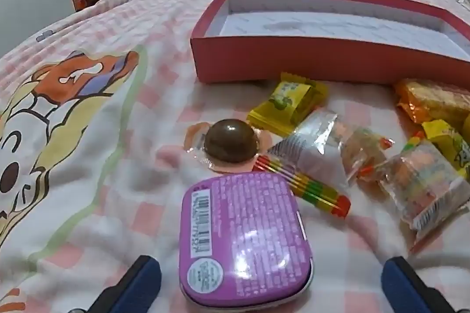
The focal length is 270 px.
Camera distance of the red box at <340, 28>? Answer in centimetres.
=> 22.8 centimetres
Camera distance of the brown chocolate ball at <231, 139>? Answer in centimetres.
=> 13.3 centimetres
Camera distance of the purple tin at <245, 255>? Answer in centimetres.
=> 9.0 centimetres
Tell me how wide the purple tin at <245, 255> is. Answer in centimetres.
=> 4.7 centimetres
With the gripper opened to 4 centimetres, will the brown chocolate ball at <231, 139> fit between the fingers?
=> yep
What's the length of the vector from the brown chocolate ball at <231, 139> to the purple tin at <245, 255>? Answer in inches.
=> 2.5 inches
